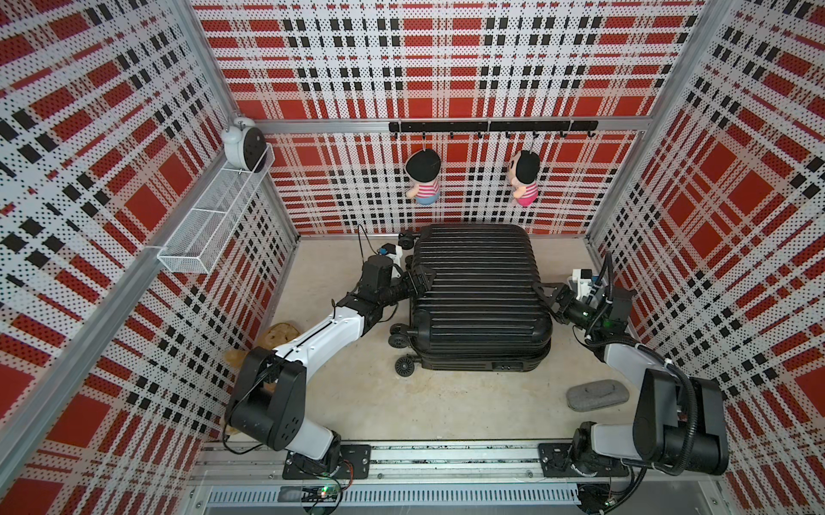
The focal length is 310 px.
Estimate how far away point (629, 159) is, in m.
1.003
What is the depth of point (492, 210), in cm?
123.0
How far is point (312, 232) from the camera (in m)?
1.277
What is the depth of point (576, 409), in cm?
81.0
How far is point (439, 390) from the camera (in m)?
0.858
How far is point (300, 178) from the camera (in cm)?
107.6
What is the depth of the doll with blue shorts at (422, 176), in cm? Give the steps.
Edges: (407, 176), (438, 176)
True size ~ 9.8 cm
Size in pixels = 438 - 407 = 31 px
Depth = focal length * true size / size in pixels = 310 * 9.8 / 31 = 98.0 cm
